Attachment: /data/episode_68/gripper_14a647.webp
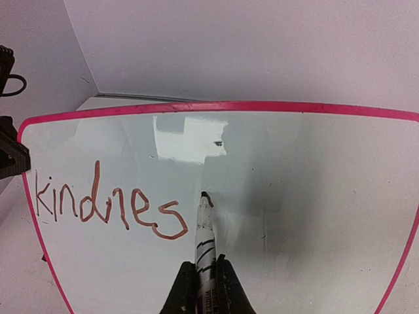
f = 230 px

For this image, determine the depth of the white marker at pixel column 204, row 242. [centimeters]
10.3 cm
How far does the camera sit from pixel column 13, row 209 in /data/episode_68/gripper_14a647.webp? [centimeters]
42.1 cm
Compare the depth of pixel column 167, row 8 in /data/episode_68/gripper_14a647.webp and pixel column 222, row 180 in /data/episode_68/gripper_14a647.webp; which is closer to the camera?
Pixel column 222, row 180 in /data/episode_68/gripper_14a647.webp
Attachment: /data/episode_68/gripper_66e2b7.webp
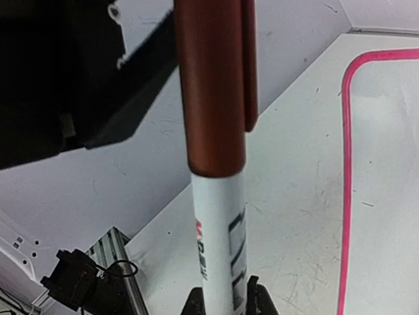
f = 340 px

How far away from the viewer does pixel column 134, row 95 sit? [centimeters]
9.1 cm
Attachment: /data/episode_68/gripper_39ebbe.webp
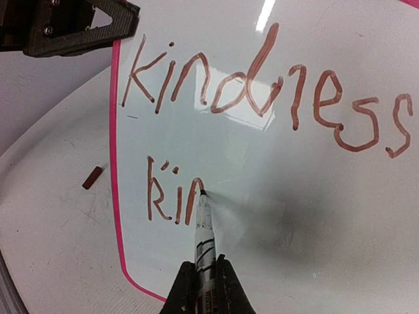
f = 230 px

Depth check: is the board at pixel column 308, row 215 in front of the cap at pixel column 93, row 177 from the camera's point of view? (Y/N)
Y
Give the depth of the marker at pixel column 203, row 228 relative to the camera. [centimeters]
11.0 cm
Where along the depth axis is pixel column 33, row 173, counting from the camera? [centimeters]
36.6 cm
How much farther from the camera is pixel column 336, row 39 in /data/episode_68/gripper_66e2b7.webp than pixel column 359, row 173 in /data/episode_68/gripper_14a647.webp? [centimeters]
62.9 cm
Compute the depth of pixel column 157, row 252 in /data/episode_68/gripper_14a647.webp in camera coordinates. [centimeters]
15.8 cm
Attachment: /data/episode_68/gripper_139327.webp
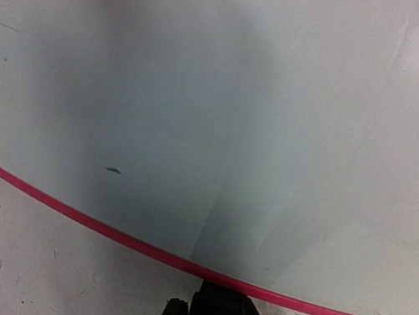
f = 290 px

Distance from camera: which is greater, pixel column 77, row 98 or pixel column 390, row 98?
Pixel column 77, row 98
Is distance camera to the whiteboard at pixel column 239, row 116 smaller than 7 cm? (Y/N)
N
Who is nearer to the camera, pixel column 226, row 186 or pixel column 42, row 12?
Pixel column 226, row 186
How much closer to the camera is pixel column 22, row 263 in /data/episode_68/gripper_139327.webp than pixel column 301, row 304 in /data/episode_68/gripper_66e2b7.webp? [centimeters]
25.5 cm
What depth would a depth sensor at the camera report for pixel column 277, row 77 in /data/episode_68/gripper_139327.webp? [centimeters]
11.5 cm
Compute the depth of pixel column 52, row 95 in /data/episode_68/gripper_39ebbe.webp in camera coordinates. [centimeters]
50.8 cm
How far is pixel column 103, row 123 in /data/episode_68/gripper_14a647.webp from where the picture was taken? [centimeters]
14.3 cm
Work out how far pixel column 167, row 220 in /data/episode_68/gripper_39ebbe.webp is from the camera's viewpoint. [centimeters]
15.9 cm
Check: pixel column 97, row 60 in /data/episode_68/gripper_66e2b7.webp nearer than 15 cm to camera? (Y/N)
Y
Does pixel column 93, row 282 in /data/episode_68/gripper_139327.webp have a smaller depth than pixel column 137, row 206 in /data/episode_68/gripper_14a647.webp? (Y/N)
Y
